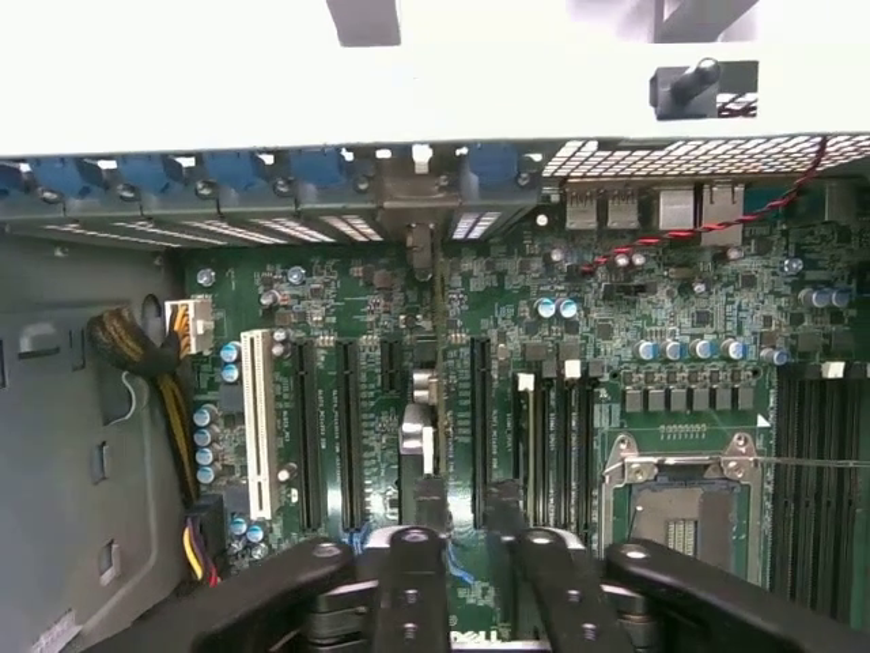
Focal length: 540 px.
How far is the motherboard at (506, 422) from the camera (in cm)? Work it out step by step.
True size ≈ 31.2 cm
Endpoints: (194, 434), (860, 409)
Size in pixels = √((860 − 194)² + (434 − 409)²) = 666 px
Depth = focal length × true size ÷ size in pixels = 540 × 31.2 ÷ 666 = 25.3 cm
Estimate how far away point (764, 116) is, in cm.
9.6
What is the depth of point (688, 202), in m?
0.22
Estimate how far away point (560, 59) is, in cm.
9.4
